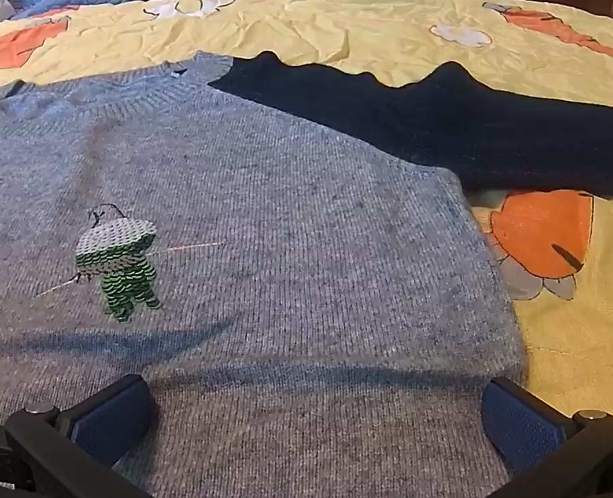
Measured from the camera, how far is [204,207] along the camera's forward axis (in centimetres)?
20.8

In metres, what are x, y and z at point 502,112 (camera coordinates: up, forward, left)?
(0.081, 0.279, -0.115)

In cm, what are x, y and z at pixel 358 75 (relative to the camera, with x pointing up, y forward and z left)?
(11.2, 31.7, -3.3)

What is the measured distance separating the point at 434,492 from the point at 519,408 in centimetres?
3.1

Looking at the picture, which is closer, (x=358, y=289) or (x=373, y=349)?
(x=373, y=349)

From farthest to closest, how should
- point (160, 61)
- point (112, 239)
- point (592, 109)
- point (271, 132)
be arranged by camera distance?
1. point (160, 61)
2. point (592, 109)
3. point (271, 132)
4. point (112, 239)

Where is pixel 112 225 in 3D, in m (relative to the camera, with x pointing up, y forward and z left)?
(0.010, 0.199, 0.080)

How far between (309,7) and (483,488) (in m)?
0.494

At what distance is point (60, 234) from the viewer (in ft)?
0.640

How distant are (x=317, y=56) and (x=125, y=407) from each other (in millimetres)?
316

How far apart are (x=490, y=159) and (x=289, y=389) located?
6.18 inches

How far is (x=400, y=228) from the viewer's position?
0.632ft

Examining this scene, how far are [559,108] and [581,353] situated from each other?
19.9 cm

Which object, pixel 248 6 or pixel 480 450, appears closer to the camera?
pixel 480 450

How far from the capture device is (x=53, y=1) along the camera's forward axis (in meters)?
0.663

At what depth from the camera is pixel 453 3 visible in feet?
1.772

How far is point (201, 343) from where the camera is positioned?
0.498ft

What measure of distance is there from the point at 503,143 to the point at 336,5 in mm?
335

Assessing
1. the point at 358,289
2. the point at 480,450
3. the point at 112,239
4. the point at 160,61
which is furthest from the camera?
the point at 160,61

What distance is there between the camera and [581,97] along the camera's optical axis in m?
0.324

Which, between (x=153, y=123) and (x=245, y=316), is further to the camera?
(x=153, y=123)

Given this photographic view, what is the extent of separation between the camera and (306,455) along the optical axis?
12.2 cm

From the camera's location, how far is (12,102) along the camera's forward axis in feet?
1.020
